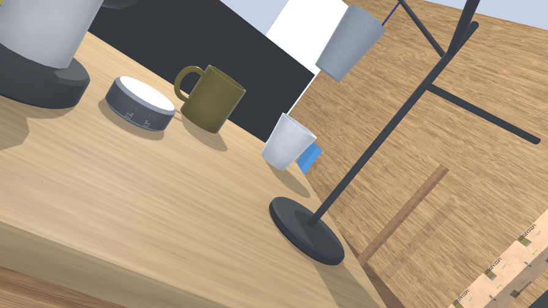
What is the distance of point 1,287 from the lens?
895mm

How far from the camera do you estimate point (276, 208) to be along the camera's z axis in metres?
0.43

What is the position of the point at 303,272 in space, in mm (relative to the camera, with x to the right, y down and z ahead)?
(32, 132, 357)

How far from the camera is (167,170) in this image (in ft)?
1.18

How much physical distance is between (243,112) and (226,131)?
44.5 cm

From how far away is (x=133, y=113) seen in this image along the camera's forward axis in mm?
396

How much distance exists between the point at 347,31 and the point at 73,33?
0.38 meters

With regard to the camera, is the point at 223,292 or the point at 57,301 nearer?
the point at 223,292

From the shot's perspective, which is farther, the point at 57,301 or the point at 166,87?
the point at 57,301

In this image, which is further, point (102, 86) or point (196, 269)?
point (102, 86)

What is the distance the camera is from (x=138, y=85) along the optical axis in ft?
1.41

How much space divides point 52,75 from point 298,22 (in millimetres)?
1548

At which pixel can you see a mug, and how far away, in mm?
[209,98], 558 mm

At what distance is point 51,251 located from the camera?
0.19m

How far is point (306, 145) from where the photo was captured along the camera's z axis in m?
0.66

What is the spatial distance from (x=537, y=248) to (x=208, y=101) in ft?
4.61

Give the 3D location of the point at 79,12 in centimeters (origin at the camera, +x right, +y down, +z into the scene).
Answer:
(-18.0, -13.1, 29.6)

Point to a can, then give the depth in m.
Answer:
(139, 104), 0.393 m

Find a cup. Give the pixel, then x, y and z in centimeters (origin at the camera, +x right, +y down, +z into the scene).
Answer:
[349,42], at (12.0, -17.7, 50.8)

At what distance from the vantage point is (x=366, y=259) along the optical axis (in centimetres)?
253.0
